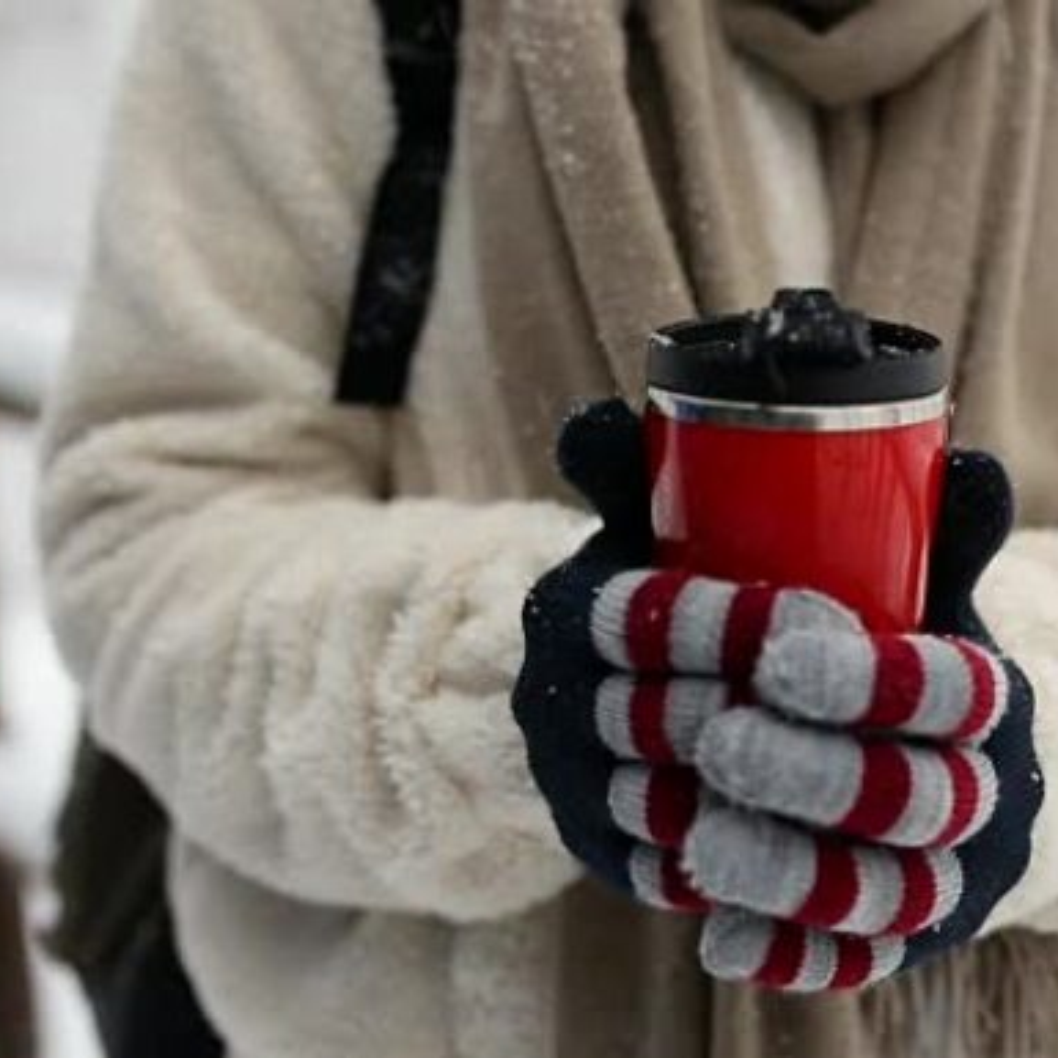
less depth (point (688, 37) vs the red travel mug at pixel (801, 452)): the red travel mug at pixel (801, 452)
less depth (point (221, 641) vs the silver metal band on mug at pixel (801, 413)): the silver metal band on mug at pixel (801, 413)
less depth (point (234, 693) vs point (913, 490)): point (913, 490)
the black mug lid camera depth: 0.78 meters
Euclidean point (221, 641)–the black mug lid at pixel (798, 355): 0.35 meters
